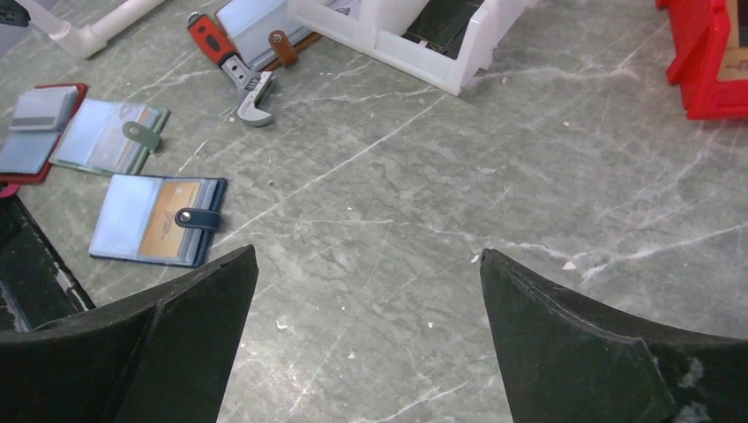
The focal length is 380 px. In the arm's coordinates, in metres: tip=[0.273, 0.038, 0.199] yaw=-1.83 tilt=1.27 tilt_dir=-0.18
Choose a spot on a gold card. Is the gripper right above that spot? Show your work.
Gold card: pixel (160, 244)
Where the gripper would land: (434, 316)
Offset right in the image: about -0.283 m
Offset up in the image: about 0.079 m
Image right, in the arm's axes = (cos(yaw), sin(yaw)) = (cos(-1.83), sin(-1.83)) = (-0.256, -0.967)
Image up, in the arm's axes = (-sin(yaw), cos(yaw)) = (0.967, -0.256)
Move = offset right * image right + offset up * image up = -0.283 * (-0.256, -0.967) + 0.079 * (0.967, -0.256) = (0.149, 0.253) m
Goal = tip + move = (0.273, 0.038) + (0.149, 0.253) = (0.422, 0.291) m
Distance to move = sqrt(0.149^2 + 0.253^2) = 0.294 m
Lined up (within 0.02 m)? 0.294 >= 0.02, so no
